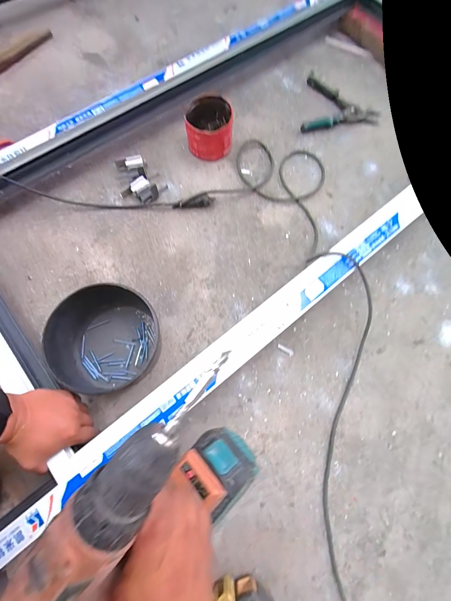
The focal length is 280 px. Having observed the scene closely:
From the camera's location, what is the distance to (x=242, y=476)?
0.322 m

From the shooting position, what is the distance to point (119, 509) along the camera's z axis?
0.561 feet

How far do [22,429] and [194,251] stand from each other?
0.423 meters

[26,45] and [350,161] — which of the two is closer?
[350,161]

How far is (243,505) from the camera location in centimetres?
49.5

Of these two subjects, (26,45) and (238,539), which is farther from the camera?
(26,45)

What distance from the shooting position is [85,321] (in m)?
0.566

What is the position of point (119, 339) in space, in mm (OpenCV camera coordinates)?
(-210, 77, 562)

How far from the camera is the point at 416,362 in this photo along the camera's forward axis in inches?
22.73

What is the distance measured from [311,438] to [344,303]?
27.9cm

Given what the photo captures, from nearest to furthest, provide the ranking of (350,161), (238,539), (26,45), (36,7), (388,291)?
(238,539), (388,291), (350,161), (26,45), (36,7)

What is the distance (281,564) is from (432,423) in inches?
14.75

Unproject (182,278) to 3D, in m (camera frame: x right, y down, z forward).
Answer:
(-0.093, -0.047, 0.608)

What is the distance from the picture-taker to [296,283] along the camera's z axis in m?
0.506

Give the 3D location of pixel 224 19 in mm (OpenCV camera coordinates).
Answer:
(-4, -821, 831)

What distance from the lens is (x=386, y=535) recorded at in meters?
0.493

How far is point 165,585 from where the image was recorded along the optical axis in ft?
0.671

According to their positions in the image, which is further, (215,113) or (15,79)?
(15,79)

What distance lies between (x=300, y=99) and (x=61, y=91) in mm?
631

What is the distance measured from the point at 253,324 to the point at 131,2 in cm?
103.7

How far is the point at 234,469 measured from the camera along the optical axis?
1.052 feet

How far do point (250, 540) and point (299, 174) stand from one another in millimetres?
757

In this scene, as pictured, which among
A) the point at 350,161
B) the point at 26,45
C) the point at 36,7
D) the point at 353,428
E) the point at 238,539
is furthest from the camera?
the point at 36,7
